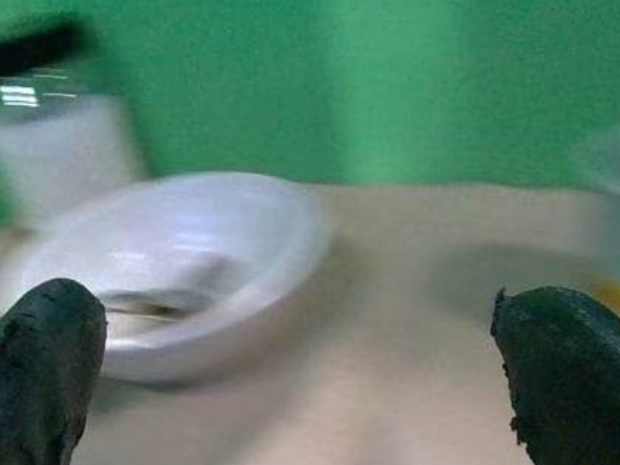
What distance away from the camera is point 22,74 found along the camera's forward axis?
1.278ft

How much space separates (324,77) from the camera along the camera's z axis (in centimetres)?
39.3

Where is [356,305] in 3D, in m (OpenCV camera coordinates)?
(0.024, 0.039, 0.317)

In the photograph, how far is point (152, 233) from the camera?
13.37 inches

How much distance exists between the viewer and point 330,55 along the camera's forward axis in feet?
1.26

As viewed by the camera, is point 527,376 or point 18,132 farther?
point 18,132

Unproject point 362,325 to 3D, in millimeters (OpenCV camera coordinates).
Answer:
(26, 47, 304)

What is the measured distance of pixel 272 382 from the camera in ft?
0.92

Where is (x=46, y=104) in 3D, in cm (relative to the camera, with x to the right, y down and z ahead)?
(-18.2, -8.9, 40.5)

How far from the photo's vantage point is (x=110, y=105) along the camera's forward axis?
445 mm

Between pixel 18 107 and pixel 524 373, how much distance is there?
15.70 inches

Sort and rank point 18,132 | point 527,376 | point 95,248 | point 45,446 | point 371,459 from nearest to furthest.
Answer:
point 45,446 → point 527,376 → point 371,459 → point 95,248 → point 18,132

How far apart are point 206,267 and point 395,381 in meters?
0.12

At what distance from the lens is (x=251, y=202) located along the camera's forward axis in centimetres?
31.4

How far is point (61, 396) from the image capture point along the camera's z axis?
0.08 metres

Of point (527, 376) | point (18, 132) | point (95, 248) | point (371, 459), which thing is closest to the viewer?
point (527, 376)

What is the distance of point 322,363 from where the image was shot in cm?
28.5

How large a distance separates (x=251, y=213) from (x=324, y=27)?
13.8 centimetres

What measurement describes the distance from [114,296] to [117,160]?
0.16 metres

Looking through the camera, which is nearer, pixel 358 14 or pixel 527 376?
pixel 527 376

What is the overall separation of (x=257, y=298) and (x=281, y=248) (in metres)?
0.05

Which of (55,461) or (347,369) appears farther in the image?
(347,369)
